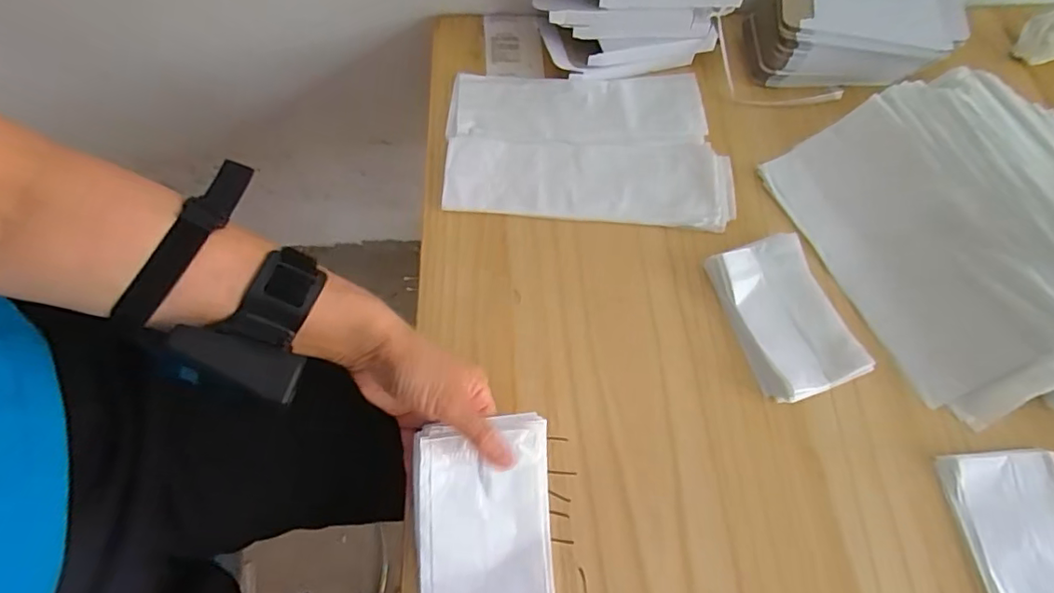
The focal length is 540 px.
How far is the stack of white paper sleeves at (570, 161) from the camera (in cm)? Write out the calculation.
Opposite edges: (446, 139), (729, 159)
Real size ≈ 27.4 cm
Size in the image = √((729 - 446)² + (159 - 139)²) = 284 px
Distance = focal length × real size / size in the image = 540 × 27.4 / 284 = 52.1 cm
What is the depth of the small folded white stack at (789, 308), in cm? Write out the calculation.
Opposite edges: (752, 243), (826, 391)
Real size ≈ 13.6 cm
Size in the image = √((826 - 752)² + (391 - 243)²) = 165 px
Distance = focal length × real size / size in the image = 540 × 13.6 / 165 = 44.5 cm
